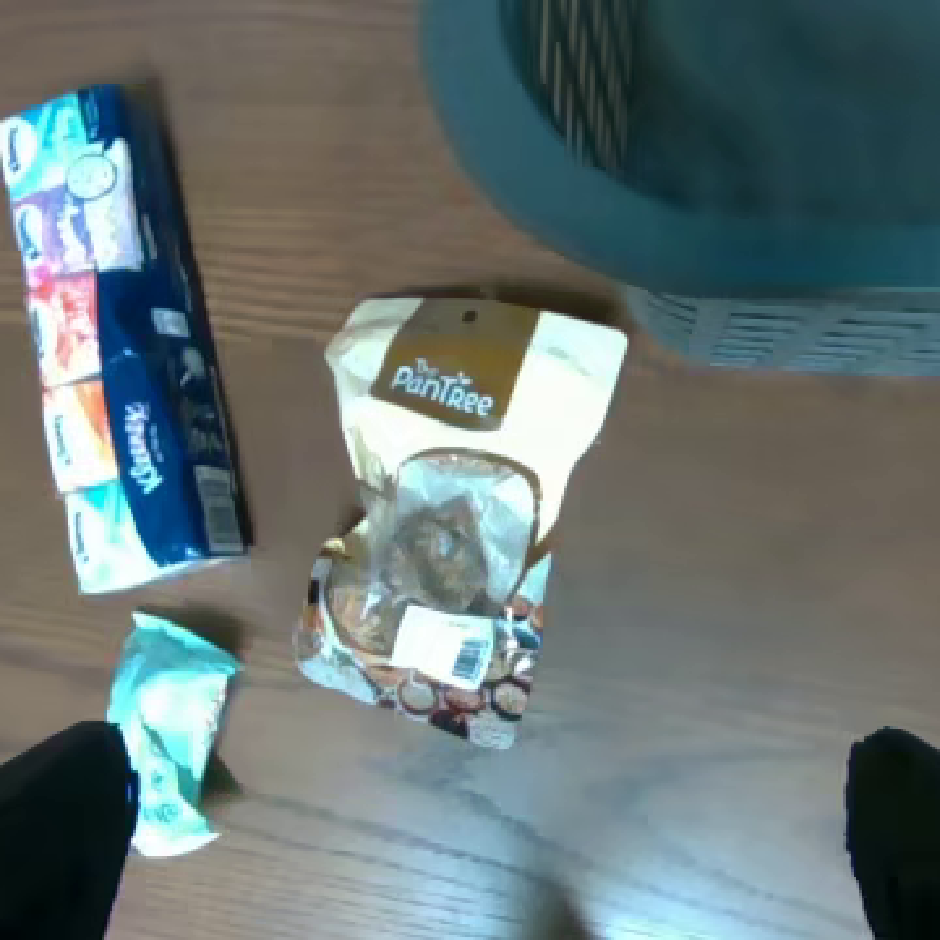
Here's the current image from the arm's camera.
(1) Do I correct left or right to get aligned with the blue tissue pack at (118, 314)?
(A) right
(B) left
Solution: (B)
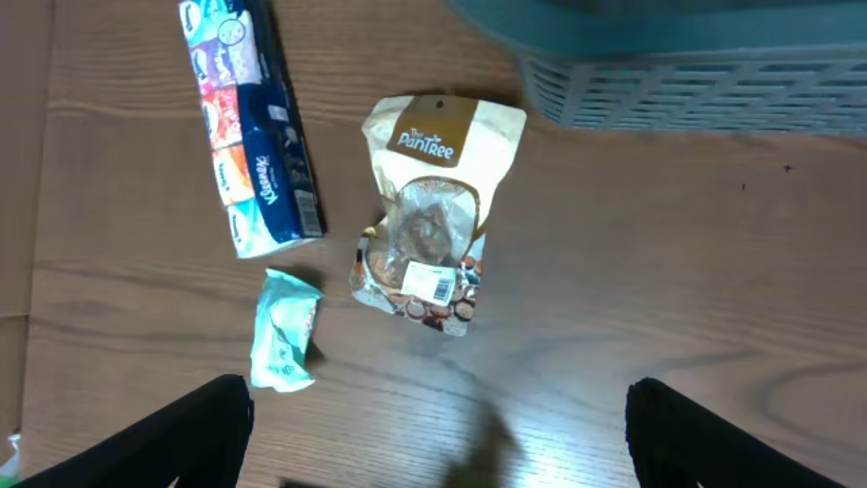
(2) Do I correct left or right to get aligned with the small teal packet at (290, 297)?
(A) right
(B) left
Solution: (B)
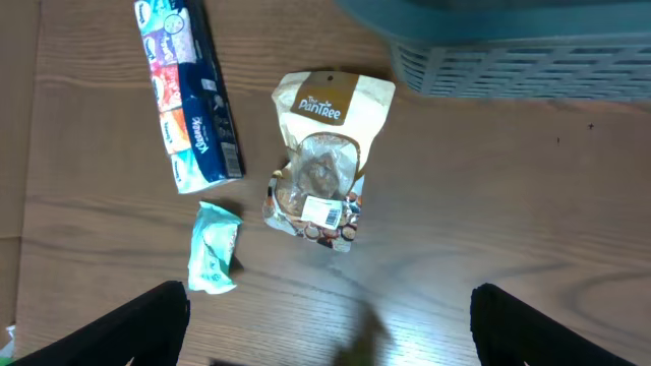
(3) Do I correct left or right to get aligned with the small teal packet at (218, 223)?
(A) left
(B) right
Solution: (A)
